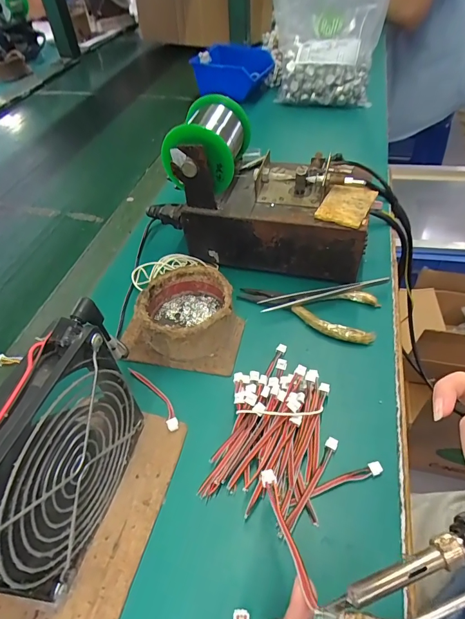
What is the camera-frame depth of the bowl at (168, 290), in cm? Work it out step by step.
Edges: (136, 303), (231, 303)
Physical size across the line of sight ~ 8.7 cm
Size in pixels = 231 - 136 = 95 px
Focal length ~ 380 px
Depth = focal length * physical size / size in pixels = 380 * 8.7 / 95 = 34.8 cm
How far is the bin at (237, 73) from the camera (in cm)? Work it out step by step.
Edges: (189, 64), (274, 64)
Physical size across the line of sight ~ 16.8 cm
Size in pixels = 274 - 189 = 85 px
Depth = focal length * physical size / size in pixels = 380 * 16.8 / 85 = 75.1 cm
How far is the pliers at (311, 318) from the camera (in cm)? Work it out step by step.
Edges: (239, 290), (378, 306)
Physical size across the line of sight ~ 13.5 cm
Size in pixels = sqrt((378 - 239)**2 + (306 - 290)**2) = 140 px
Depth = focal length * physical size / size in pixels = 380 * 13.5 / 140 = 36.6 cm
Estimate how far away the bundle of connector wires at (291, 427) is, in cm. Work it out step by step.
Edges: (197, 494), (329, 390)
Physical size across the line of sight ~ 12.2 cm
Size in pixels = sqrt((329 - 197)**2 + (494 - 390)**2) = 168 px
Depth = focal length * physical size / size in pixels = 380 * 12.2 / 168 = 27.6 cm
